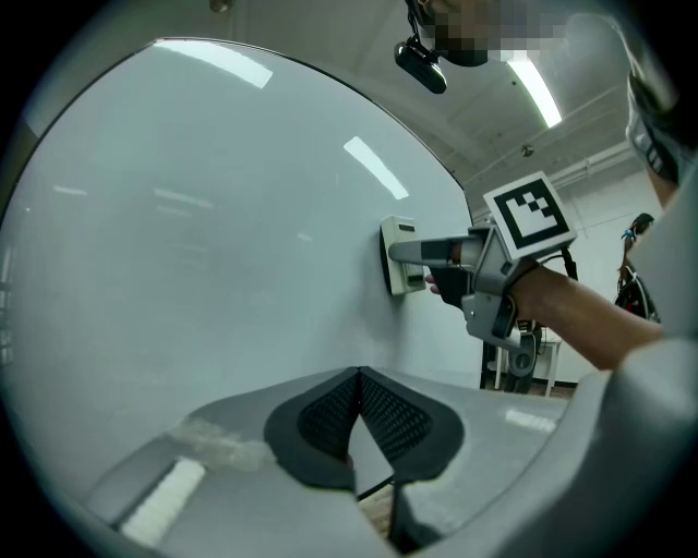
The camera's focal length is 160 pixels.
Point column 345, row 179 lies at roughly 9.2 in from the camera.
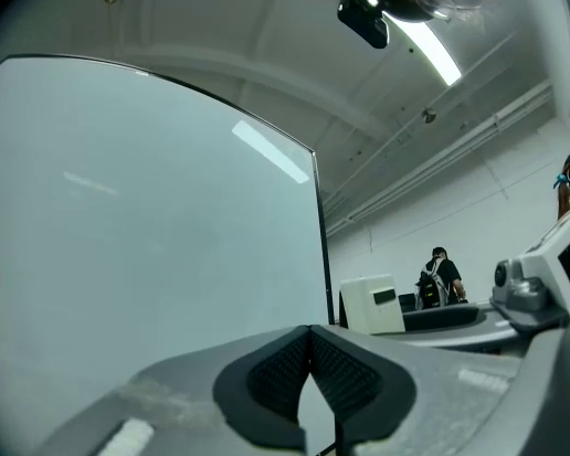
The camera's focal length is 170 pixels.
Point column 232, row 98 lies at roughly 90.7 in from the camera.
